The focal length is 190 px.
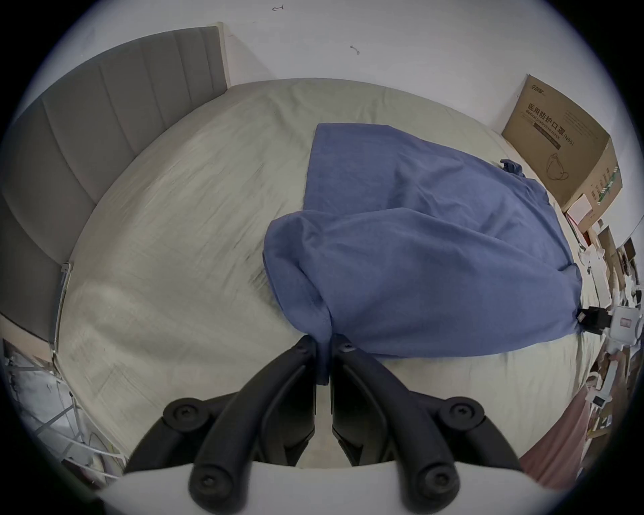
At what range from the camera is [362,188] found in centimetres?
20.4

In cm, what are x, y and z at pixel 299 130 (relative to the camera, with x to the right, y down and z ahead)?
(-3.8, -21.5, 27.4)

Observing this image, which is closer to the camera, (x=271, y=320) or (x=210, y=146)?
(x=271, y=320)

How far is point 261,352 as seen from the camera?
0.403 ft

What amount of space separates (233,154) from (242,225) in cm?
15.0

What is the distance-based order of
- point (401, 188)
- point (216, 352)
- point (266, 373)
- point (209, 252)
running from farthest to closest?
1. point (401, 188)
2. point (209, 252)
3. point (216, 352)
4. point (266, 373)

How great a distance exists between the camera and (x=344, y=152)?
0.787ft

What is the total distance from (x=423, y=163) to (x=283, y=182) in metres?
0.21

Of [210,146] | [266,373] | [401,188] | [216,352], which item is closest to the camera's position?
[266,373]

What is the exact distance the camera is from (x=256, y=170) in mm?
217

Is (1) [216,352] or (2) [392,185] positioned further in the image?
(2) [392,185]

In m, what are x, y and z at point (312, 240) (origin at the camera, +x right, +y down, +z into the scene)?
(-0.008, -0.015, 0.159)

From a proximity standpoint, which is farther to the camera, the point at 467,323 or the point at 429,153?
the point at 429,153

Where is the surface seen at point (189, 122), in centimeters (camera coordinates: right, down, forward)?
(-35.8, -36.6, 34.3)

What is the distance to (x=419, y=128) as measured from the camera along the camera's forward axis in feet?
1.08

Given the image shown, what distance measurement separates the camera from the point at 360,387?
61 mm

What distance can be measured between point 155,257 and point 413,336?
0.26 meters

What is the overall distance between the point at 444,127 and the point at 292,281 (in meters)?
0.56

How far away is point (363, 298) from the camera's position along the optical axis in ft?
0.46

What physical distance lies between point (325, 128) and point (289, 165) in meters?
0.12

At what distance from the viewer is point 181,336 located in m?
0.12

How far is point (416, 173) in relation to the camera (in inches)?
8.66

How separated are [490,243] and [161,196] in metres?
0.43
